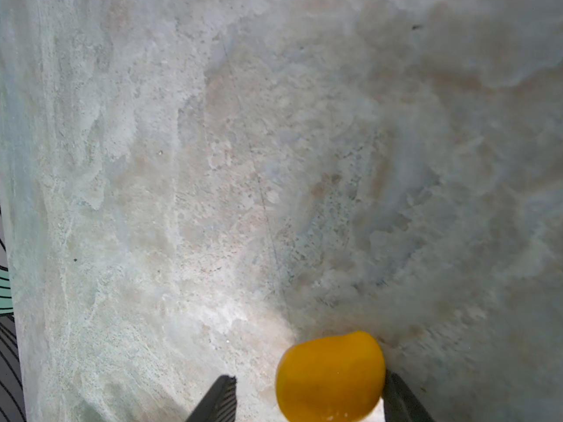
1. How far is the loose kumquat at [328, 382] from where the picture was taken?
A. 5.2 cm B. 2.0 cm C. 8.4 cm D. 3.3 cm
C.
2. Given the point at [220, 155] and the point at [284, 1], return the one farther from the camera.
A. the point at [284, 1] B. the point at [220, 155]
B.
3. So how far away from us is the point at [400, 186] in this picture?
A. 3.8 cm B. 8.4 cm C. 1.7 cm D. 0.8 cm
B.
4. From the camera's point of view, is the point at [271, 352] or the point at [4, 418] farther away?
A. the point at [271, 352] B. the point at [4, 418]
B.
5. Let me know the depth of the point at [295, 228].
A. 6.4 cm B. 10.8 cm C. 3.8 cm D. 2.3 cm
B.
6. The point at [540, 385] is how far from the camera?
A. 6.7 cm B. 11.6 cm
A.
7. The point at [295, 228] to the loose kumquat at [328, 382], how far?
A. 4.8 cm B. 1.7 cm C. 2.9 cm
A.
